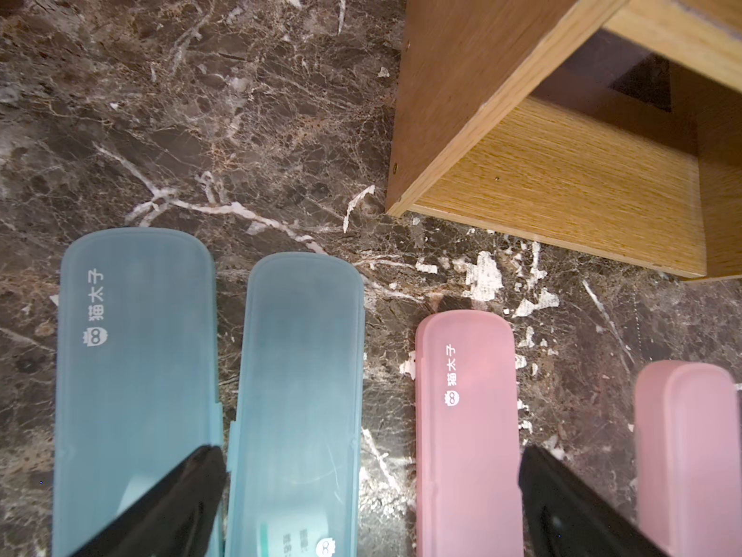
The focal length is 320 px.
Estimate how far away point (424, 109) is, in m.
0.19
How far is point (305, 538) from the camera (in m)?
0.18
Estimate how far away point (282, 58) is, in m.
0.24
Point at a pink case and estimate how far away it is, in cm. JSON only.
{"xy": [470, 499], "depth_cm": 21.2}
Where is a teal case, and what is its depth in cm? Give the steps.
Position in the image: (297, 427)
Edge pixels: (237, 409), (360, 413)
Apparent span = sqrt((360 - 237)^2 + (413 - 409)^2) = 123 px
Actual span: about 7.4 cm
Distance = focal length * actual span / apparent span = 320 * 7.4 / 123 = 19.3 cm
